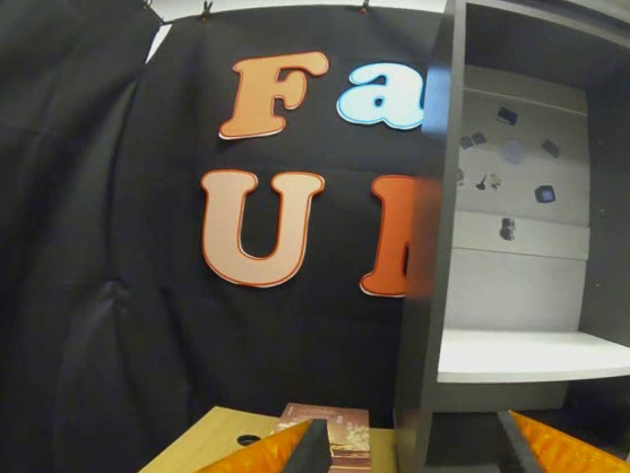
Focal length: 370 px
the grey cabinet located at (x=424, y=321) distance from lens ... 37 centimeters
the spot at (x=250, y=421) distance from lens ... 75 centimeters
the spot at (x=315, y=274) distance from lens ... 81 centimeters
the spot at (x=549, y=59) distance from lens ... 49 centimeters
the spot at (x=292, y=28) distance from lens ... 90 centimeters
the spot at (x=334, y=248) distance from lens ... 81 centimeters
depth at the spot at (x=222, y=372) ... 84 centimeters
